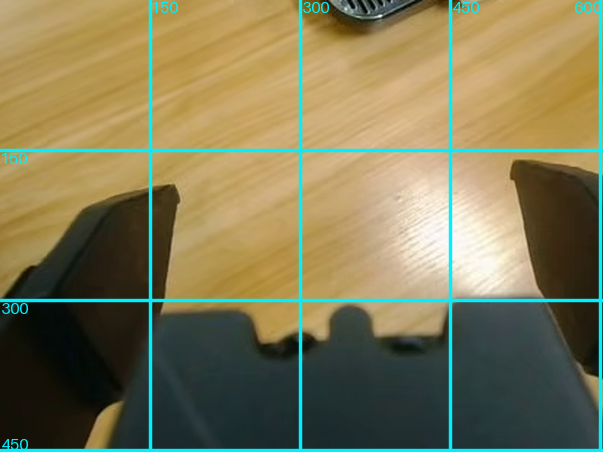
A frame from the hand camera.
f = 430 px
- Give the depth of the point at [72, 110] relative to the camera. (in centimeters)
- 27.6 centimetres
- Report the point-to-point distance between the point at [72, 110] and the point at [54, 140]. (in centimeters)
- 2.1 centimetres
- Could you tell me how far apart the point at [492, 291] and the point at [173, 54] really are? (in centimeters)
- 26.6 centimetres
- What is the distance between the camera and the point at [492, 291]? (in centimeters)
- 29.5 centimetres
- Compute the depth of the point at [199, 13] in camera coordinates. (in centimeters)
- 28.8 centimetres
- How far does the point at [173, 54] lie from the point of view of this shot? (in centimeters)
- 28.4 centimetres
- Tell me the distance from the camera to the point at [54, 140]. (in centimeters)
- 27.3 centimetres
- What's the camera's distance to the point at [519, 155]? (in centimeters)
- 30.3 centimetres
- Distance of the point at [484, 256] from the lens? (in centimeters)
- 29.5 centimetres
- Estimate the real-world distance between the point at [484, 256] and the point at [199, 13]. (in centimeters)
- 25.2 centimetres
